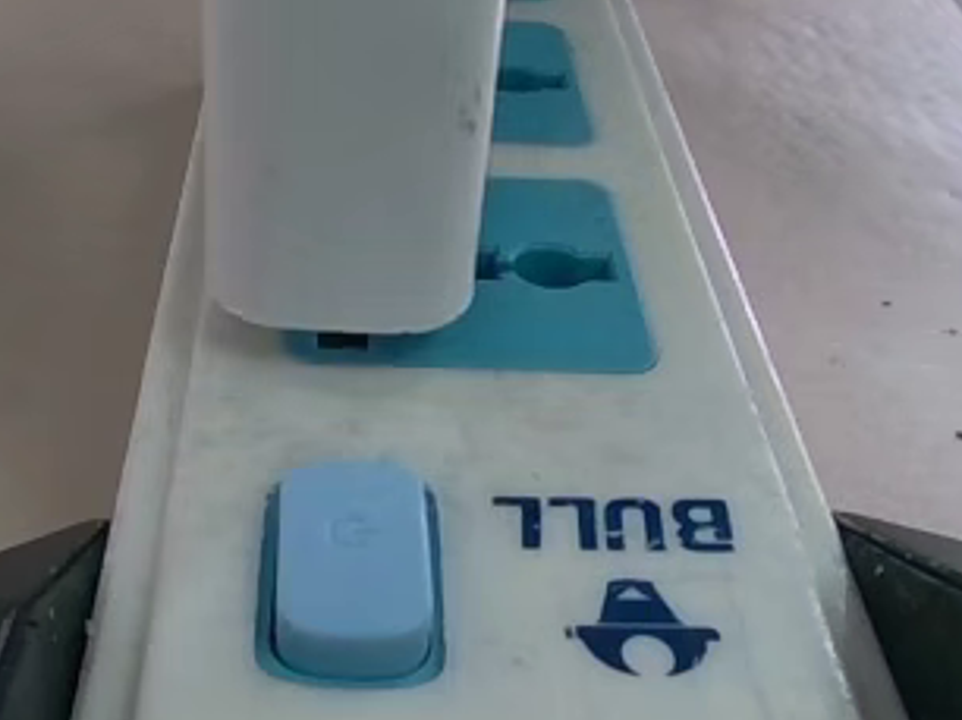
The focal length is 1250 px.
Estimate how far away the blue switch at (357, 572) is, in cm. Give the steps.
Actual span ≈ 1.2 cm
Endpoints: (262, 572), (435, 572)
Span in the image = 435 - 262 = 173 px
Depth = focal length × actual span / span in the image = 1250 × 1.2 / 173 = 8.7 cm
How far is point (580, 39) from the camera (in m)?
0.161
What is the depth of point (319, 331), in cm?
10.3
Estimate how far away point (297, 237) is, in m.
0.097
